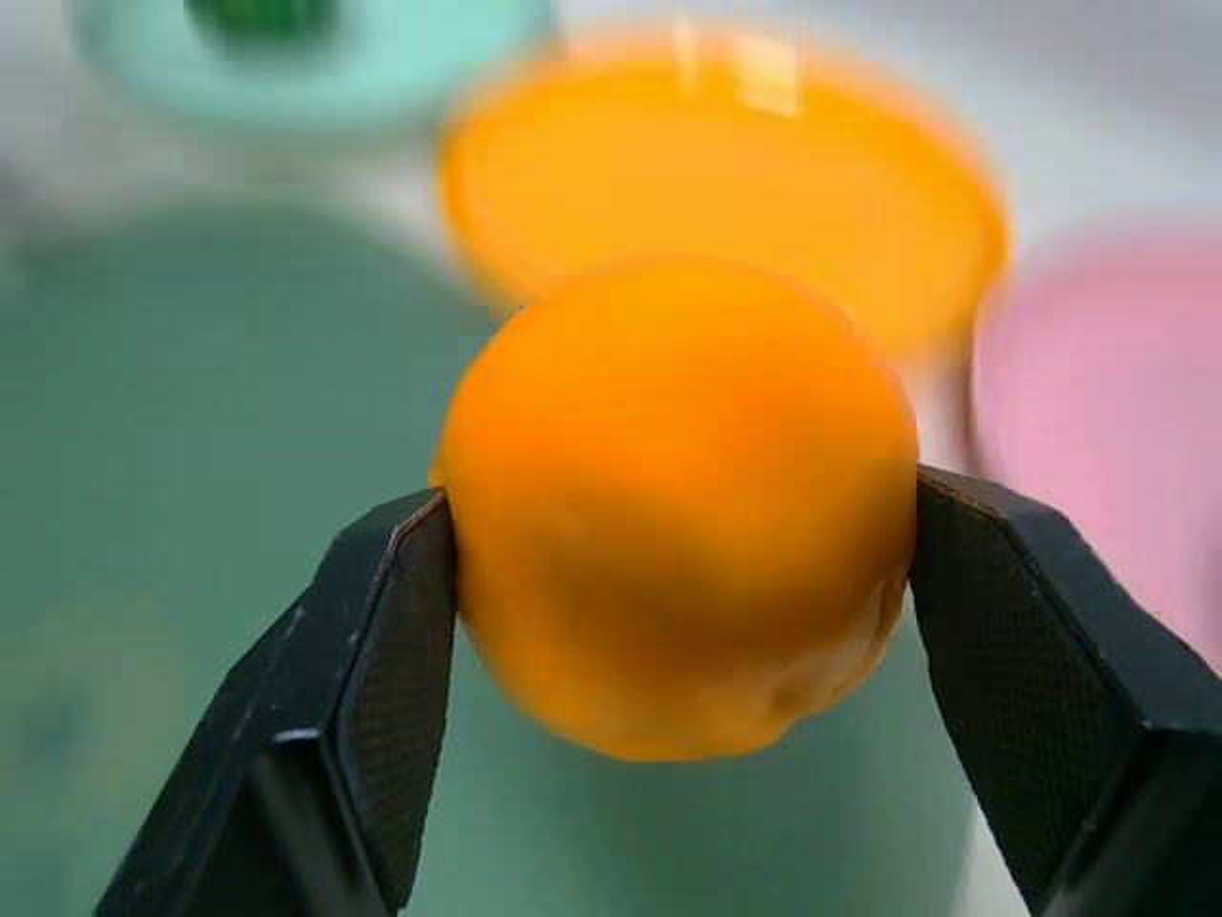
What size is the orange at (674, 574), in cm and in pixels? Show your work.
Physical size ≈ 6.1 cm
Edge pixels: (674, 258), (674, 759)
Size in pixels = 759 - 258 = 501 px
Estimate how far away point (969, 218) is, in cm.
27.1
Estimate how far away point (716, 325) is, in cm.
8.8
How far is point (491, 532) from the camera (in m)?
0.086
